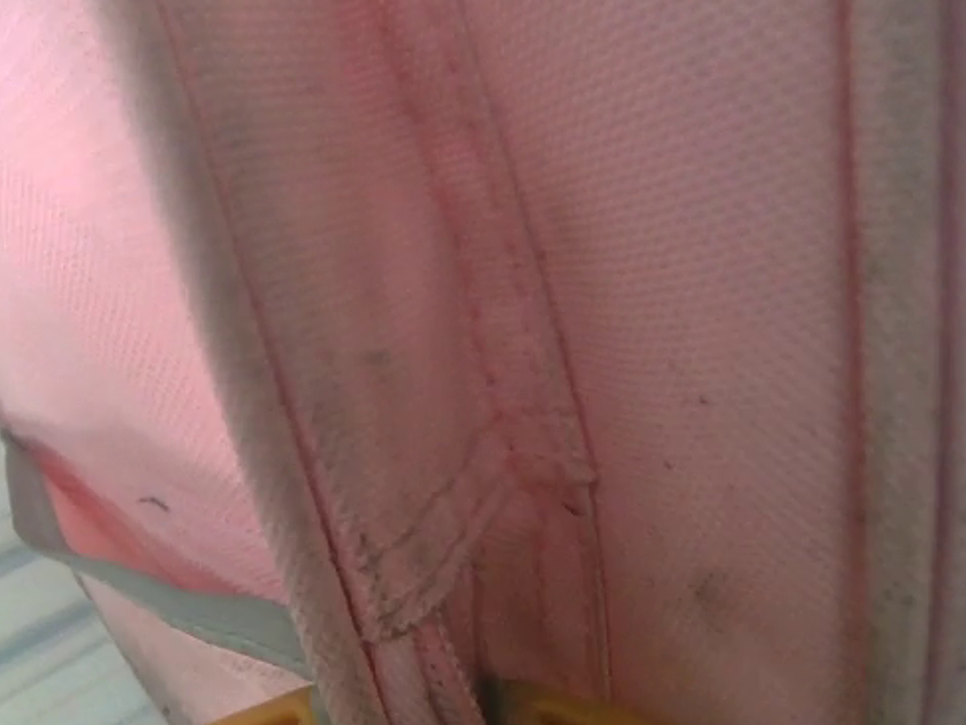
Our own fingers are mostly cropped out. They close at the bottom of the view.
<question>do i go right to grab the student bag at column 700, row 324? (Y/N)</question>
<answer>Y</answer>
